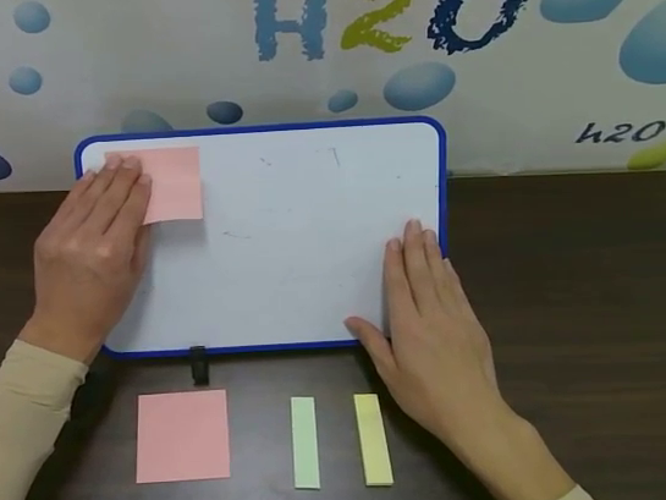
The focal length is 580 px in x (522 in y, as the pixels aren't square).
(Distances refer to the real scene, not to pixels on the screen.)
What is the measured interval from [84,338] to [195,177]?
0.533 feet

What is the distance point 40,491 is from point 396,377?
11.87 inches

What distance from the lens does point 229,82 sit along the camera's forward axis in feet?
1.592

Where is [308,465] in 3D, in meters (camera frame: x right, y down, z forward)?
(-0.022, 0.188, 0.481)

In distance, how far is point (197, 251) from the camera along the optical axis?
0.477 meters

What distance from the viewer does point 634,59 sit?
52.7 centimetres

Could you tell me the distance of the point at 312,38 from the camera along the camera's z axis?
0.447 meters

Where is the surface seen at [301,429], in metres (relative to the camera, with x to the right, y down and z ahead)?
(-0.027, 0.162, 0.494)

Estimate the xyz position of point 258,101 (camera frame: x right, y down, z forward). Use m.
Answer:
(-0.066, -0.147, 0.512)

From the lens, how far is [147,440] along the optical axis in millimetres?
478

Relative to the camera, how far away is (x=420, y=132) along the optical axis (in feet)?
1.588

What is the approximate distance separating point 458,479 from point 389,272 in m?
0.186

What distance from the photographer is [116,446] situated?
473 mm

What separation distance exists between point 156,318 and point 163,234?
0.264ft

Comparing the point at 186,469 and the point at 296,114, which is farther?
the point at 296,114

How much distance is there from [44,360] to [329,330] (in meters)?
0.234

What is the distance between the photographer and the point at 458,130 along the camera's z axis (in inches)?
25.44

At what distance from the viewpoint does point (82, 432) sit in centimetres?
47.4

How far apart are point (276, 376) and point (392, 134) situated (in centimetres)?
25.2
